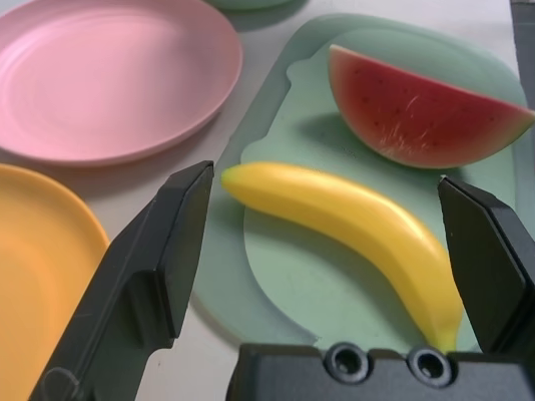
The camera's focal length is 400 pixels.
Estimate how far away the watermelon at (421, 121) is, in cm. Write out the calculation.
True size ≈ 12.0 cm
Endpoints: (332, 92), (502, 148)
Apparent size = √((502 - 332)² + (148 - 92)²) = 179 px
Distance = focal length × true size / apparent size = 400 × 12.0 / 179 = 26.8 cm
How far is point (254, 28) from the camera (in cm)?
38.2
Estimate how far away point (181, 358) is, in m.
0.208
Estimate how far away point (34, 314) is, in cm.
21.0
